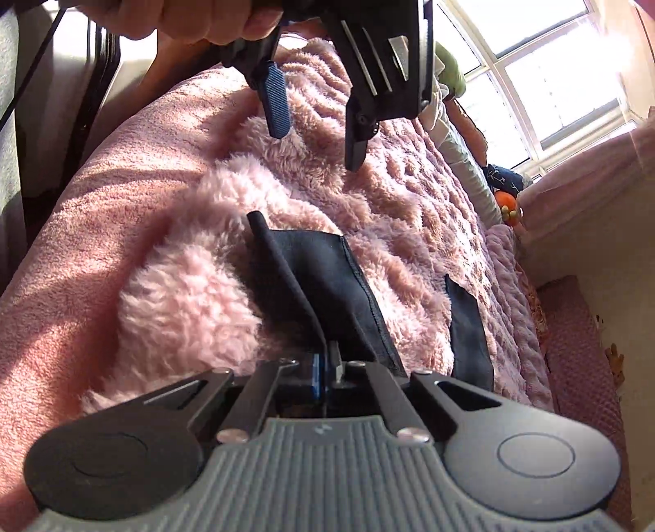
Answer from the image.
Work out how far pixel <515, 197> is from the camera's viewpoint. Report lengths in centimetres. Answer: Approximately 153.3 cm.
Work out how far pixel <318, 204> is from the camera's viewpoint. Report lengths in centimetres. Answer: Approximately 24.5 cm.
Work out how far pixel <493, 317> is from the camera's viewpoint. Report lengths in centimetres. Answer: Approximately 53.3 cm.
